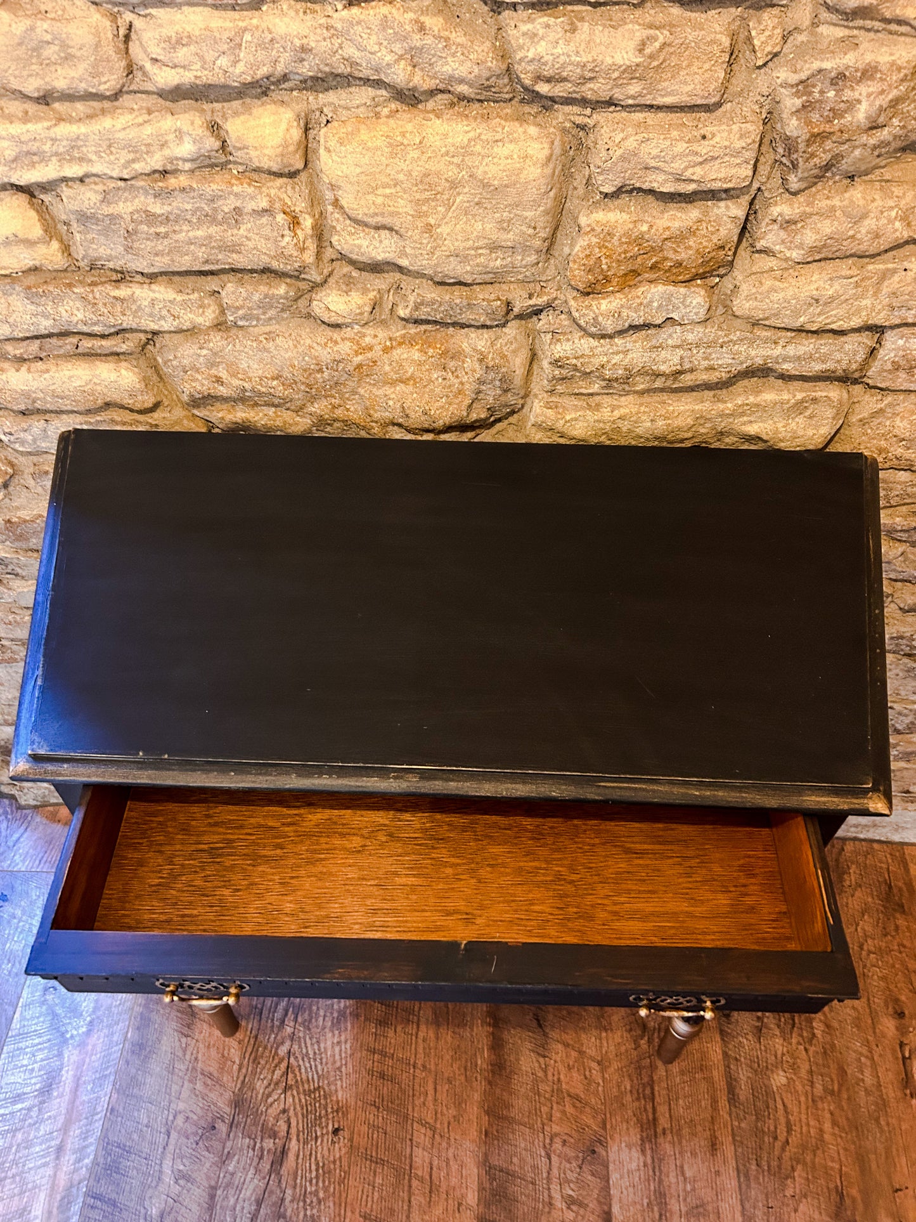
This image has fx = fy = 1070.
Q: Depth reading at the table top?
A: roughly 930 mm
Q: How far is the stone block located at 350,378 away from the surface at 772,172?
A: roughly 411 mm
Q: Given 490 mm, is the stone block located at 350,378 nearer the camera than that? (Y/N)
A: N
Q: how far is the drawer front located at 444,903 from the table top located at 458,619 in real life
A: roughly 268 mm
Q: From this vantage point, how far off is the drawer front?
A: roughly 987 mm
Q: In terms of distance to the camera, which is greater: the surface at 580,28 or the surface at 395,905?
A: the surface at 395,905
